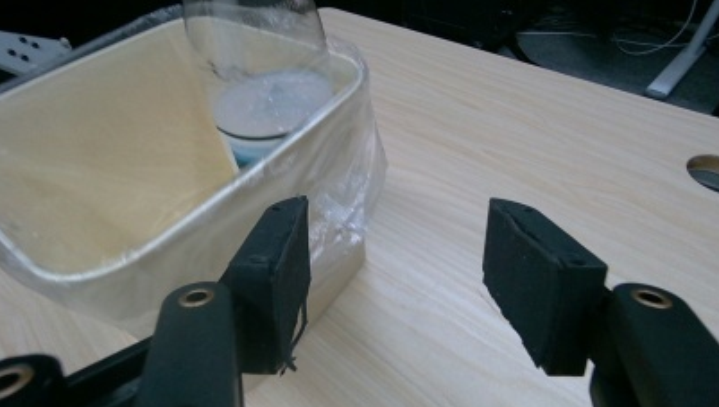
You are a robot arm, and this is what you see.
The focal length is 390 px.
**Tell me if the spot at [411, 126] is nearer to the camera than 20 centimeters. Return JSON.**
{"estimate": false}

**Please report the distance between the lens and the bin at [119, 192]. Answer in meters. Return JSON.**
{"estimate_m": 0.260}

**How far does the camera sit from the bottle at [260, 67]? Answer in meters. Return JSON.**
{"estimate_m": 0.162}

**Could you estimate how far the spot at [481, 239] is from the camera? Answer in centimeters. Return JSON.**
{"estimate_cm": 28.9}

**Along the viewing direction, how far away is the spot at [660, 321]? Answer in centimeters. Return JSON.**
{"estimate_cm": 6.0}

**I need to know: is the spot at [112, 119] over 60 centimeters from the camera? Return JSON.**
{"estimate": false}

